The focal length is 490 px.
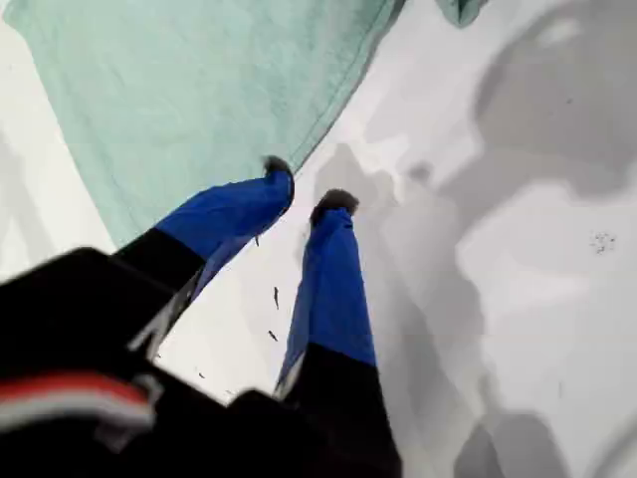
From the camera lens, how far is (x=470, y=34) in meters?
0.160

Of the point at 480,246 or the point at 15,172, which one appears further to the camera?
the point at 15,172

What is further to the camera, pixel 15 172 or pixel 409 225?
pixel 15 172

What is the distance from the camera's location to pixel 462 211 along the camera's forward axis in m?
0.167

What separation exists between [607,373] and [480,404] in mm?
41

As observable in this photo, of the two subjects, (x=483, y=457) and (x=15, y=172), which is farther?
(x=15, y=172)

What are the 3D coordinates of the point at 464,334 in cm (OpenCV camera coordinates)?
(5.2, 3.3, 17.1)

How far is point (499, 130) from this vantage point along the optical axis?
6.25 inches

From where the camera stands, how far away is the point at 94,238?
0.904 feet

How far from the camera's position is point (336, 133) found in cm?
18.8

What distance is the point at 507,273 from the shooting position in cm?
16.2

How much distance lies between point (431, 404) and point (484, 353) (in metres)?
0.029

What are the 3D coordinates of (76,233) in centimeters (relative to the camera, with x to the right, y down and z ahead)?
(-13.8, -0.4, 28.4)

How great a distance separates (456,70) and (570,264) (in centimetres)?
7.2

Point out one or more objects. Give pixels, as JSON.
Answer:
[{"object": "tshirt", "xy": [199, 90]}]

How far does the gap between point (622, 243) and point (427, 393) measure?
82 millimetres

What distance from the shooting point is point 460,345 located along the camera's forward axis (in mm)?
172

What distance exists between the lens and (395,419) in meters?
0.188
